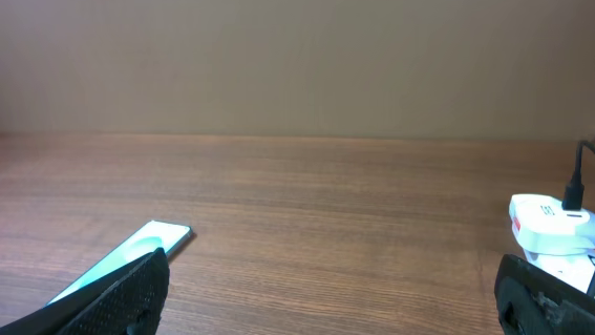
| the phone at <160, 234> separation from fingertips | 14.7 in |
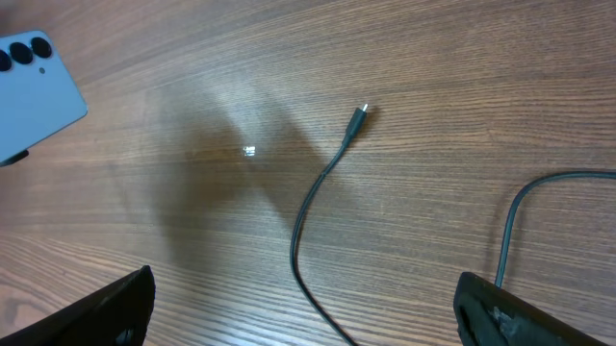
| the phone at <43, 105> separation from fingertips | 9.9 in |
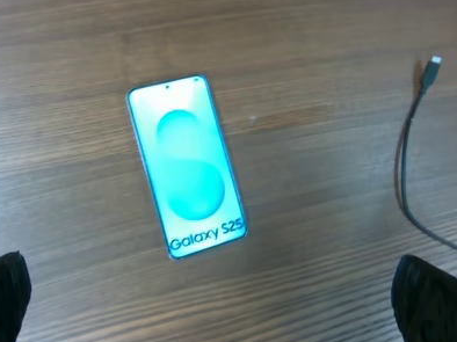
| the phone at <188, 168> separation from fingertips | 8.8 in |
